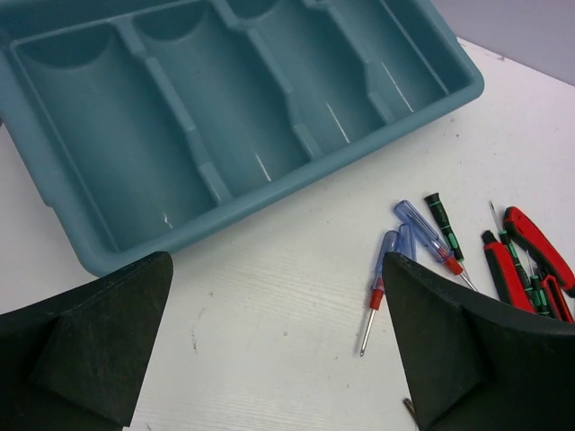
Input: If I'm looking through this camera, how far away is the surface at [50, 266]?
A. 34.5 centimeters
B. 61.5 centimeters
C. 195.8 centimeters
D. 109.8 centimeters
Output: A.
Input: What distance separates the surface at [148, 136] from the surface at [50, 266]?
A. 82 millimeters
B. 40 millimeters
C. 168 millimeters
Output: C.
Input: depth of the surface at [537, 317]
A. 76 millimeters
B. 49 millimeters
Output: A.
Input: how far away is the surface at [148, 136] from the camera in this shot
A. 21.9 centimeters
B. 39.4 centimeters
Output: B.
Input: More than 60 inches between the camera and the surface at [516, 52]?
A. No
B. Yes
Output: A.
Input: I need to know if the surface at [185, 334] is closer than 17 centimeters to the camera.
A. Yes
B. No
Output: B.
